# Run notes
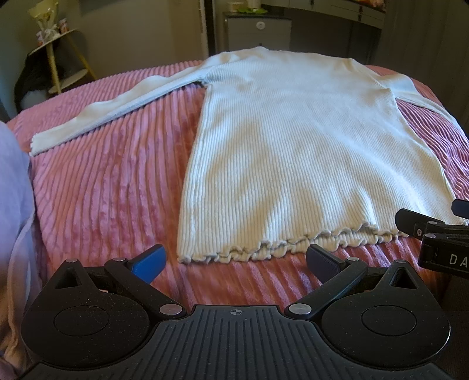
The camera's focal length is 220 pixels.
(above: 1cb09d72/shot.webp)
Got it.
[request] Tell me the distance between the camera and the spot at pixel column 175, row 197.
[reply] Depth: 8.6 inches.
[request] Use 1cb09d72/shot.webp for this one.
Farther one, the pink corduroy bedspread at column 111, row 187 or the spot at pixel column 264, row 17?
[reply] The spot at pixel column 264, row 17 is further away.
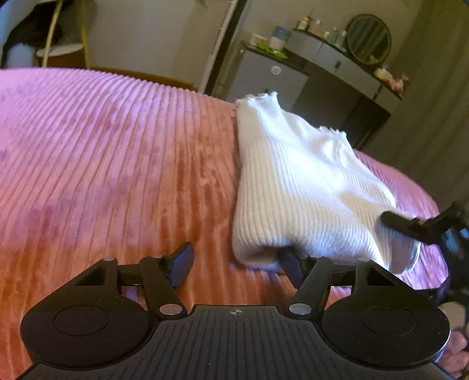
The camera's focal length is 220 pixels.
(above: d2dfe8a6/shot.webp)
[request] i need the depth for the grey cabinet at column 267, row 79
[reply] Estimated at 43.1 inches.
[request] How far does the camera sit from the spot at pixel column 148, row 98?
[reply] Approximately 10.8 inches.
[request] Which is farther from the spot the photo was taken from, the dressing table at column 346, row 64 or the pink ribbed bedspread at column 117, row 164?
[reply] The dressing table, by depth.
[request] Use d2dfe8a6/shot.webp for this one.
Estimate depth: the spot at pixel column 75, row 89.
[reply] Close to 8.7 inches.
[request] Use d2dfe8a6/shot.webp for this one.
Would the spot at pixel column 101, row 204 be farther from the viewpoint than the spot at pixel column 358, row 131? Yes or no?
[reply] No.
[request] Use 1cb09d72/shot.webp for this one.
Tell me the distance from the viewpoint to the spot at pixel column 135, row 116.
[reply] I'd estimate 11.8 inches.
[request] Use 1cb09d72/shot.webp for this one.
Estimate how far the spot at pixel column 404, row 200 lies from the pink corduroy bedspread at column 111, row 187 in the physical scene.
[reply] Straight line: 13.2 inches.
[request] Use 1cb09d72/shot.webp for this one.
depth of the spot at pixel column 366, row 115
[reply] Around 12.0 inches.
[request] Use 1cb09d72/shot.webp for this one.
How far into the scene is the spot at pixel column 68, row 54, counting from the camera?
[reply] About 45.8 inches.
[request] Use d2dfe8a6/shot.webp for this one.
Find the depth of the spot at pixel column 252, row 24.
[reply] Looks like 44.5 inches.
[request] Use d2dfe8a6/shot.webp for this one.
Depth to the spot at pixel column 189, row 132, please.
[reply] I'd estimate 9.9 inches.
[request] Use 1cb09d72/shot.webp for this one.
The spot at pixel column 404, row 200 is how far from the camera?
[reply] 7.9 inches or so.
